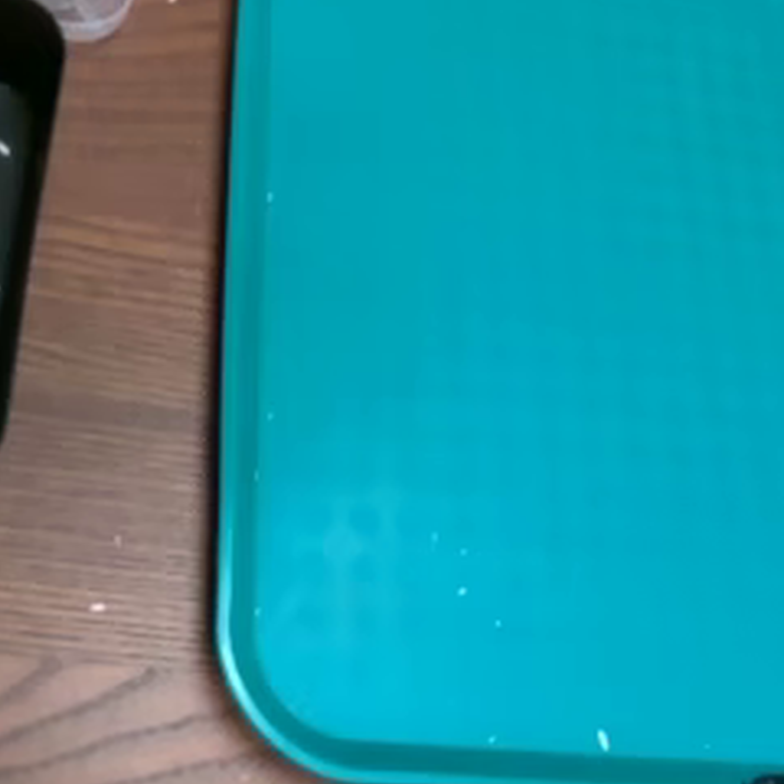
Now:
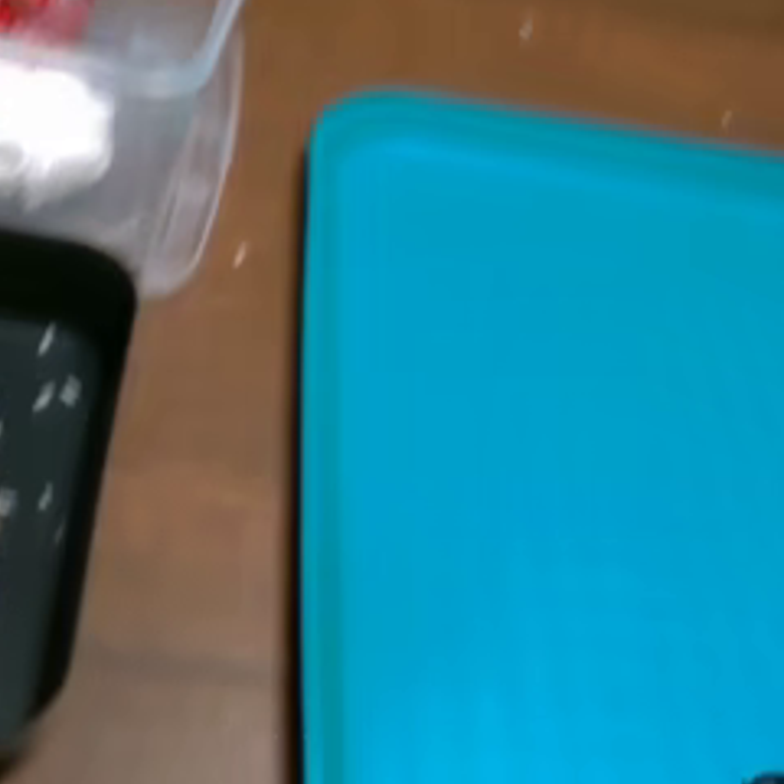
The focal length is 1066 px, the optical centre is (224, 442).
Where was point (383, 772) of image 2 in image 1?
[292, 504]
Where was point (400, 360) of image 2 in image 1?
[330, 109]
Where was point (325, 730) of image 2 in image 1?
[241, 468]
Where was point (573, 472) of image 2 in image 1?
[489, 224]
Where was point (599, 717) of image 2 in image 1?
[488, 454]
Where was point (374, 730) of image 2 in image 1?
[285, 467]
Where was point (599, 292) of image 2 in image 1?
[536, 34]
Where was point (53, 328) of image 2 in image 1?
out of view
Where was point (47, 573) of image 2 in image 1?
out of view
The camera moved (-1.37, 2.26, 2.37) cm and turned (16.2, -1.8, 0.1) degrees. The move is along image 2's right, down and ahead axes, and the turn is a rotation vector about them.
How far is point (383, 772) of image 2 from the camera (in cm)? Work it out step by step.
In image 1: (292, 504)
Lens distortion: small
Corrected for the turn = (292, 504) rotated by (-16.2, 1.8, -0.1) degrees = (331, 821)
Disparity in x = 331 - 383 = -52 px
Pixels from centre = 331 - 224 = 107 px
Depth = (focal length * move right - pixels from centre * move ahead) / disparity = (1066 * (-1.37) - 107 * 2.37) / (-52) = (-1460.42 - 253.59) / (-52) = -1714.01 / (-52) = 33.0 cm
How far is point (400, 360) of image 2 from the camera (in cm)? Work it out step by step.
In image 1: (330, 109)
Lens distortion: small
Corrected for the turn = (330, 109) rotated by (-16.2, 1.8, -0.1) degrees = (358, 420)
Disparity in y = 420 - 360 = 60 px
Pixels from centre = 420 - 442 = -22 px
Depth = (focal length * move down - pixels from centre * move ahead) / disparity = (1066 * 2.26 - (-22) * 2.37) / 60 = (2409.16 - (-52.14)) / 60 = 2461.3 / 60 = 41.0 cm
